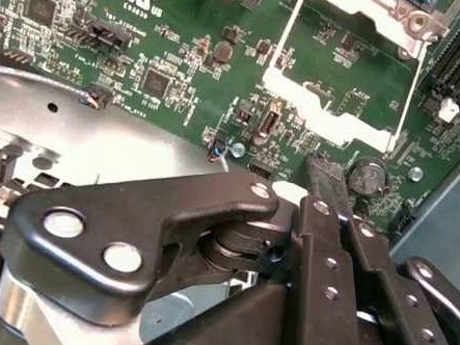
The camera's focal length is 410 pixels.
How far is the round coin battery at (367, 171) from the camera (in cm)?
23.7
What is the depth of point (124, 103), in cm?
21.2
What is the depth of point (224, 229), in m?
0.107
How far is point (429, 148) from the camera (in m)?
0.226
